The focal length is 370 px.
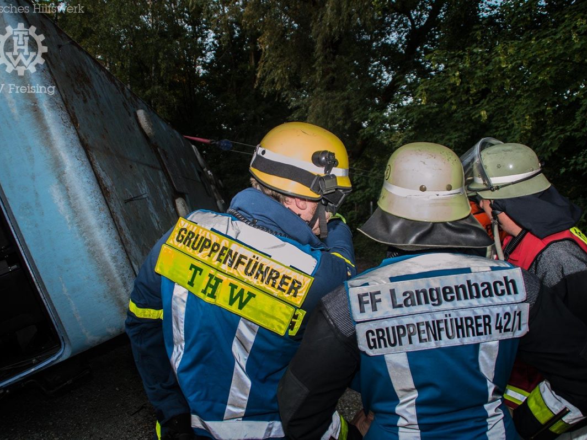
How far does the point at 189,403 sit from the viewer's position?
1.33m

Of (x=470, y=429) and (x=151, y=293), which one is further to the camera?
(x=151, y=293)

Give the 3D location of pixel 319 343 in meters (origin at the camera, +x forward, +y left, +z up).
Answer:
(1.12, -0.08, -0.37)

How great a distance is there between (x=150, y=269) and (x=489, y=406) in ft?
4.11

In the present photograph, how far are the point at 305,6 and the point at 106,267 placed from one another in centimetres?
901

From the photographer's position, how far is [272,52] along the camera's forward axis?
31.4 ft

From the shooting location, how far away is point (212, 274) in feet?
4.24

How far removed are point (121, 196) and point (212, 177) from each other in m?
6.03

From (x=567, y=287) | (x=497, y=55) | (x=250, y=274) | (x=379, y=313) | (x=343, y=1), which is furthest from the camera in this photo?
(x=343, y=1)

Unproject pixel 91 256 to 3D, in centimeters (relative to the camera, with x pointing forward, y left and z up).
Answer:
(229, 125, -22)

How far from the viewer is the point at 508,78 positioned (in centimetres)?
515

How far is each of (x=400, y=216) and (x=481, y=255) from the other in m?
0.46

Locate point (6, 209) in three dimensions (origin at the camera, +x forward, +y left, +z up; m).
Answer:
(2.27, 1.77, 0.06)

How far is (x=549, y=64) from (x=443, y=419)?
16.5 ft

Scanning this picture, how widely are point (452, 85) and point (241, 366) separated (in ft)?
20.1

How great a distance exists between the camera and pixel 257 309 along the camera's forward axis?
49.6 inches

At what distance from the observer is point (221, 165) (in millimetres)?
15168

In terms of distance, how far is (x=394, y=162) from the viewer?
141 cm

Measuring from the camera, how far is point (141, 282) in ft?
4.87

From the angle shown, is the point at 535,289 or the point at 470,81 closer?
the point at 535,289

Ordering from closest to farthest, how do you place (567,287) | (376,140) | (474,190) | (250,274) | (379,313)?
(379,313) → (250,274) → (567,287) → (474,190) → (376,140)

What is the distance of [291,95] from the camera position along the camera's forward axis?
10.3m

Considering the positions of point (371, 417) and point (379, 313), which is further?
point (371, 417)
